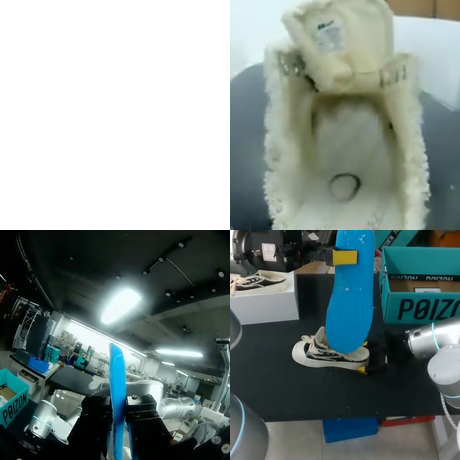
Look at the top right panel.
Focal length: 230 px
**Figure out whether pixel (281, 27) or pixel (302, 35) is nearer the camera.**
Pixel (302, 35)

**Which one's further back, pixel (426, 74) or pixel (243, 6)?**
Pixel (243, 6)

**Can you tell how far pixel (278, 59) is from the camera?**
~12.8 cm

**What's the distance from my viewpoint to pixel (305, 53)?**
~16.0 cm

